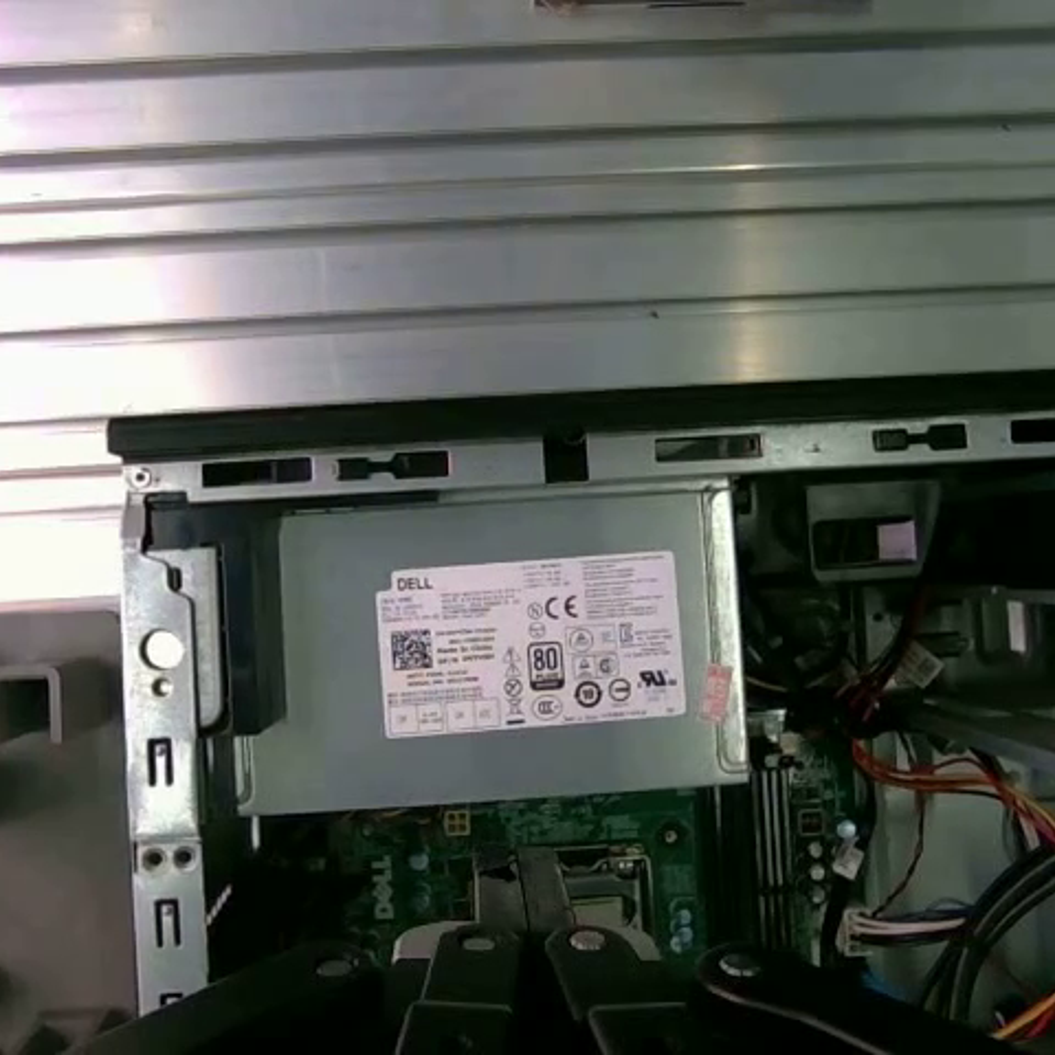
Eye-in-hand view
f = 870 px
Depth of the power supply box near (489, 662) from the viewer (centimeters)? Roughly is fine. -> 22 cm
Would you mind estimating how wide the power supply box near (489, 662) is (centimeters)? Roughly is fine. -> 8 cm
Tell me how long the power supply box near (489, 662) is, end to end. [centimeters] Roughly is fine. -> 12 cm
